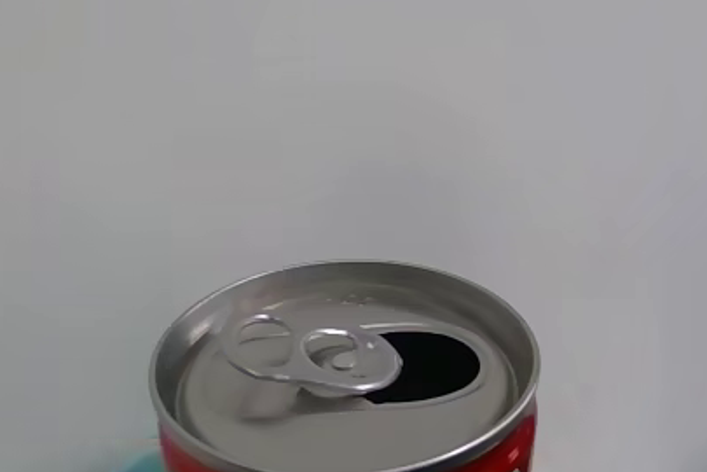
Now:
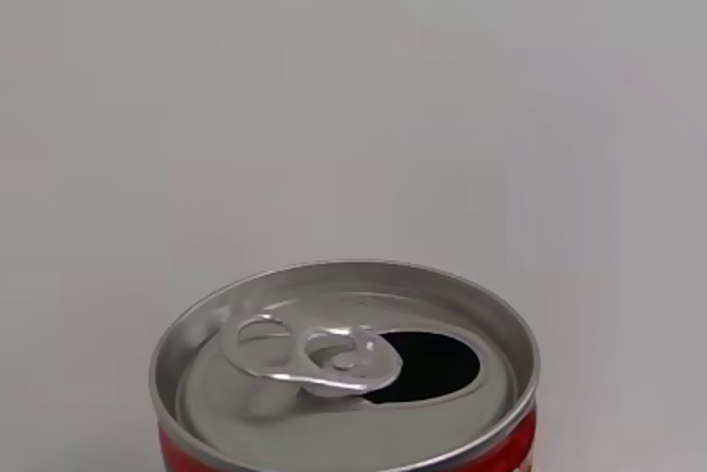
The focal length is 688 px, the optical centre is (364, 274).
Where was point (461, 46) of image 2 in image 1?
[406, 126]
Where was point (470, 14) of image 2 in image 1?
[414, 110]
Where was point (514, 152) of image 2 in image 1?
[431, 199]
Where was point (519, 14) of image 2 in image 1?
[446, 116]
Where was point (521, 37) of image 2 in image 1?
[445, 130]
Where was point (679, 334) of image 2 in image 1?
[547, 372]
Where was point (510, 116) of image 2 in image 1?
[432, 175]
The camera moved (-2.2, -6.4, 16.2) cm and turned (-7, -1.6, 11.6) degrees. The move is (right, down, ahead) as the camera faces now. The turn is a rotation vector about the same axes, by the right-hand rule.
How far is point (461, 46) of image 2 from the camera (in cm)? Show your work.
In image 1: (406, 126)
Lens distortion: small
Corrected for the turn = (406, 126) rotated by (7, 1.6, -11.6) degrees = (387, 28)
Parallax in x = 387 - 461 = -74 px
Pixels from centre = 387 - 364 = 23 px
Depth = (focal length × move right - pixels from centre × move ahead) / parallax = (688 × (-2.2) - 23 × 16.2) / (-74) = (-1513.6 - 372.6) / (-74) = -1886.2 / (-74) = 25.5 cm
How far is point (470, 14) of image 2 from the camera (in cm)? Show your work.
In image 1: (414, 110)
Lens distortion: small
Corrected for the turn = (414, 110) rotated by (7, 1.6, -11.6) degrees = (391, 9)
Parallax in x = 391 - 470 = -79 px
Pixels from centre = 391 - 364 = 27 px
Depth = (focal length × move right - pixels from centre × move ahead) / parallax = (688 × (-2.2) - 27 × 16.2) / (-79) = (-1513.6 - 437.4) / (-79) = -1951 / (-79) = 24.7 cm
